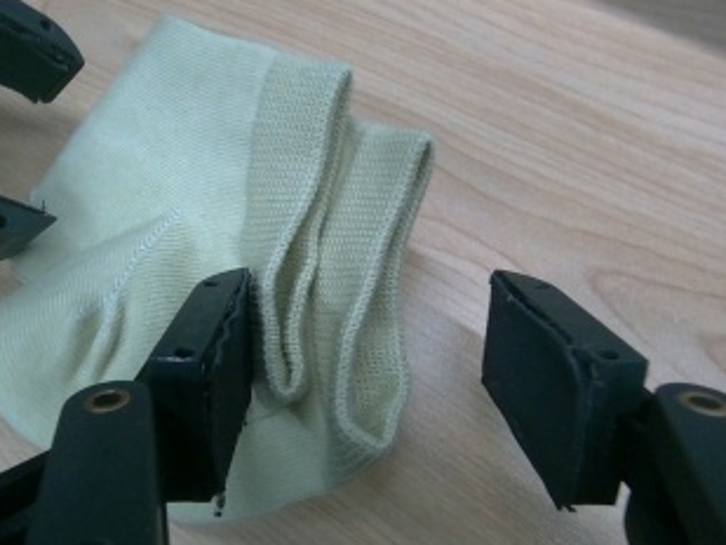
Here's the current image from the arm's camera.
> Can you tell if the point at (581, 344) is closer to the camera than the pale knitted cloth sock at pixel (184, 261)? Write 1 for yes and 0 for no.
1
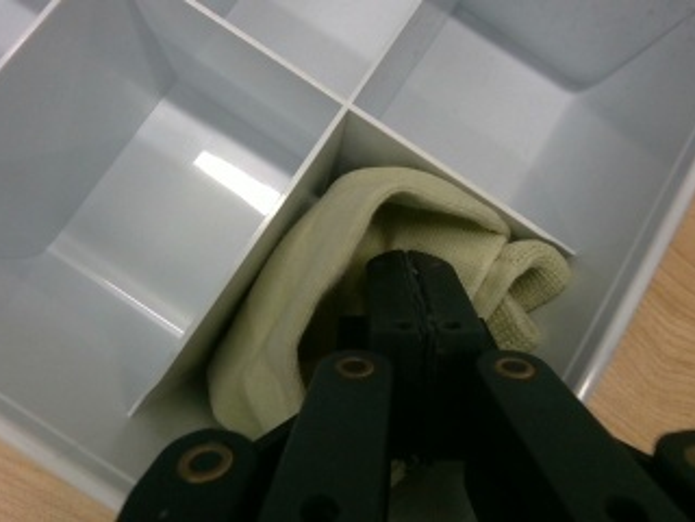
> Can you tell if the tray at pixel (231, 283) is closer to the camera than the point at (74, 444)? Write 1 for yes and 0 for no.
0
